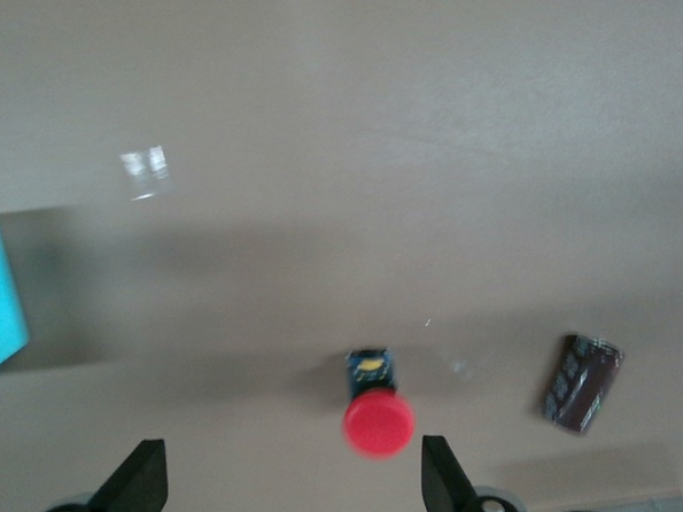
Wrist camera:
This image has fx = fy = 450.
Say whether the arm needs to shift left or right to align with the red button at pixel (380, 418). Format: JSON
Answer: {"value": "right"}
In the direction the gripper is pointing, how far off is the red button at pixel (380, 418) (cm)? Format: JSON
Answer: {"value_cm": 7.4}
